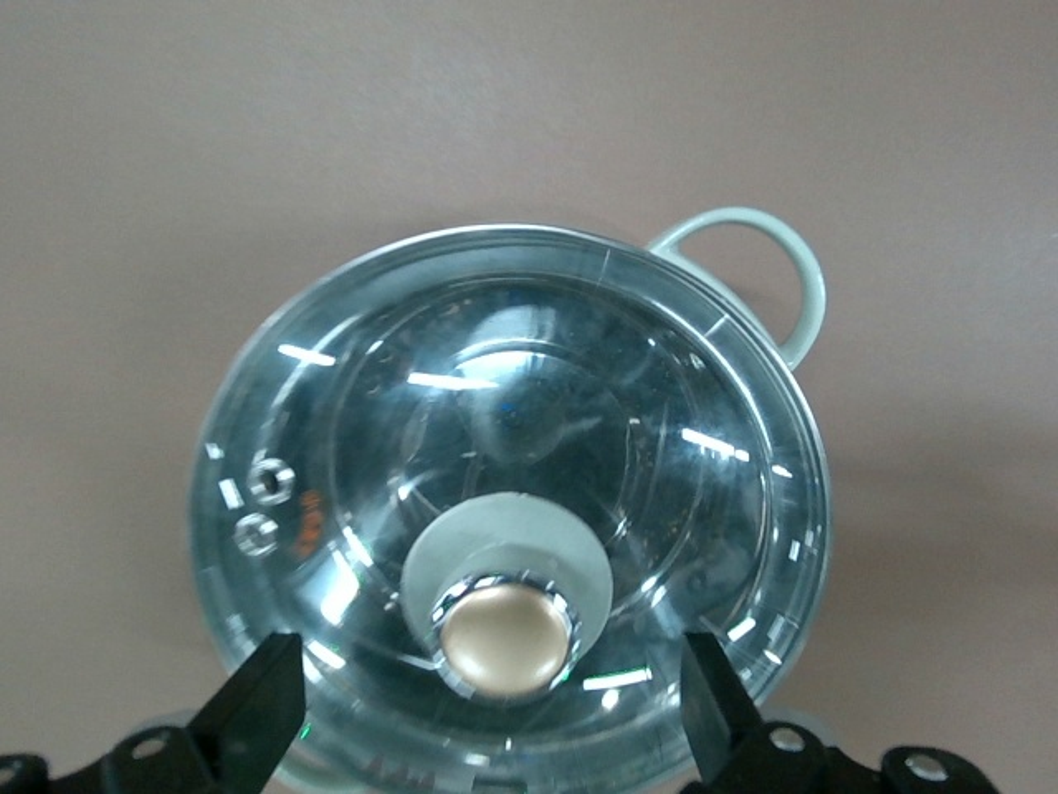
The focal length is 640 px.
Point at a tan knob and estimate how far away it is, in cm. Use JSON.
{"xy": [505, 637], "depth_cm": 17.8}
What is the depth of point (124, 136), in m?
0.322
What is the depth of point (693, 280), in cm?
22.6
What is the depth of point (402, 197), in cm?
33.3
